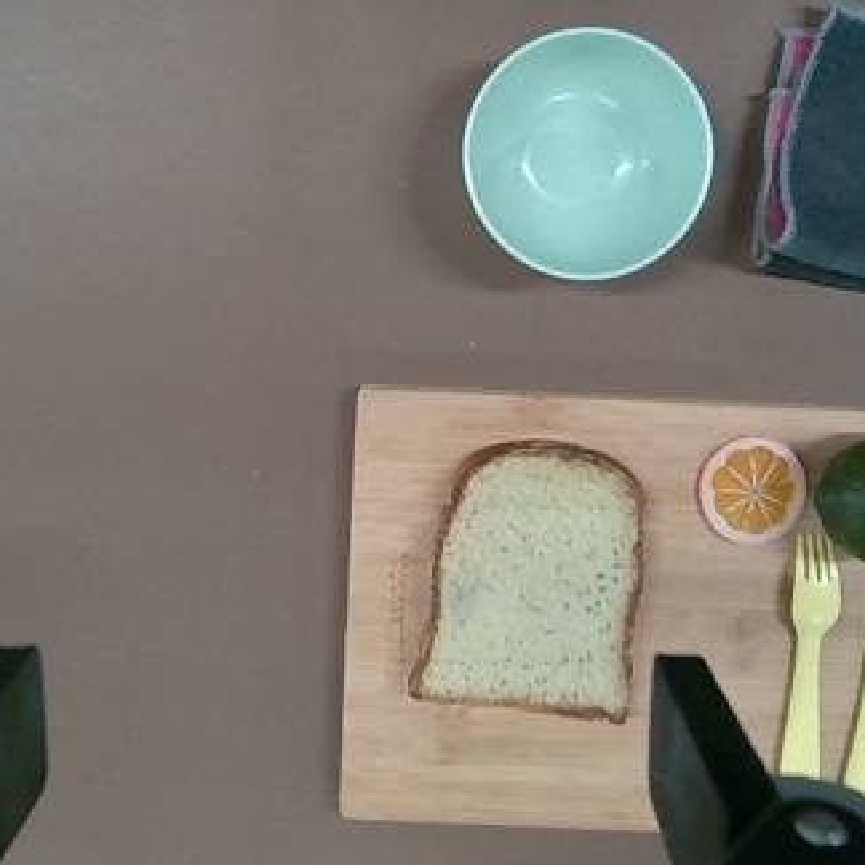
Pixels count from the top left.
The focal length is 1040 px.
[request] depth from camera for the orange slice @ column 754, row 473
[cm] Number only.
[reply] 54.1
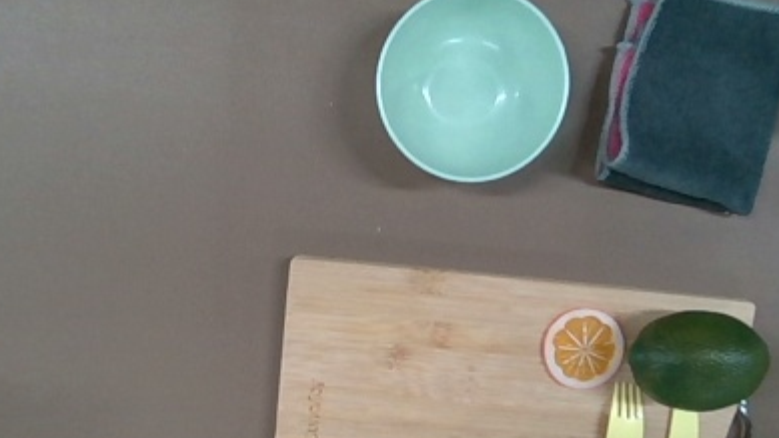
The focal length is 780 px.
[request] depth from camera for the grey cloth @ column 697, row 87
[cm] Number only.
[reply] 51.3
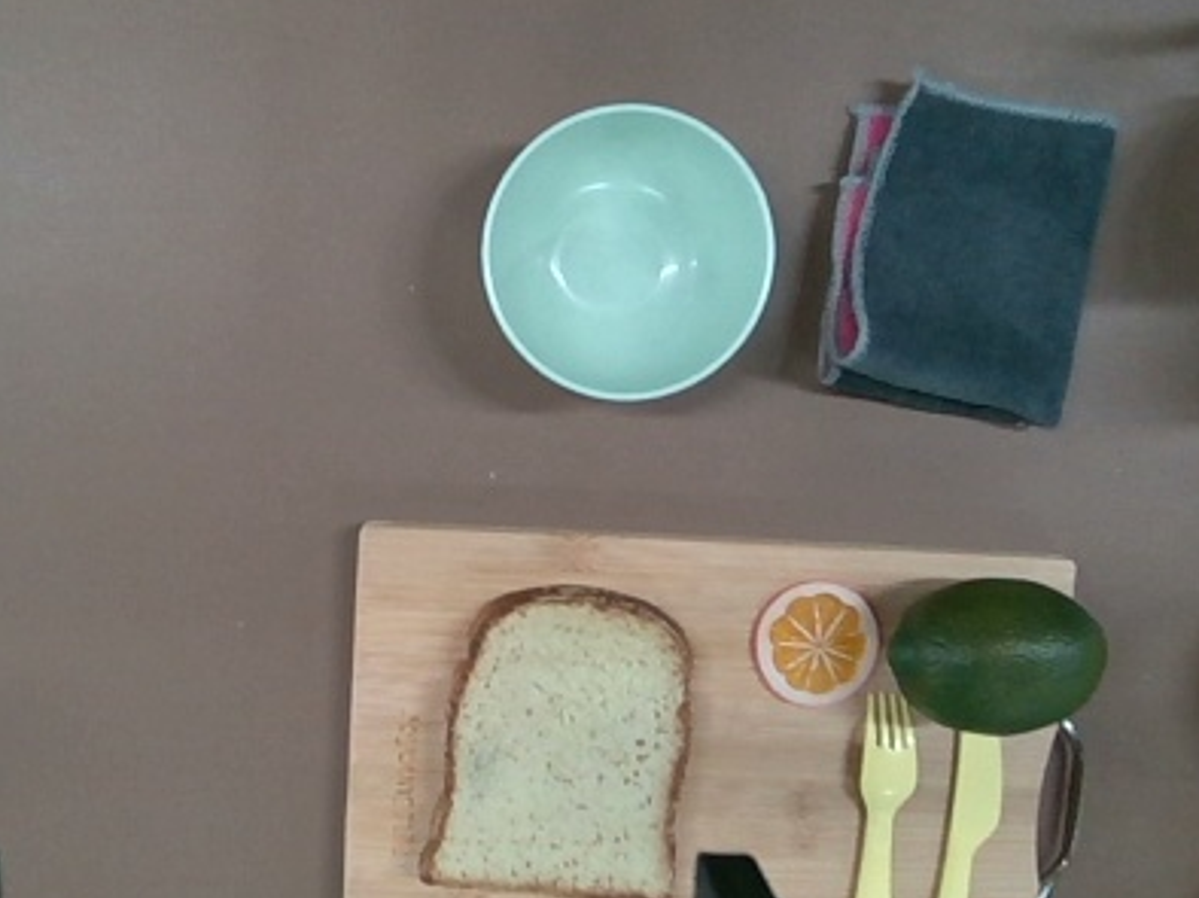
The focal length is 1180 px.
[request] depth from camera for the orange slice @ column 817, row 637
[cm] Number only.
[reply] 53.3
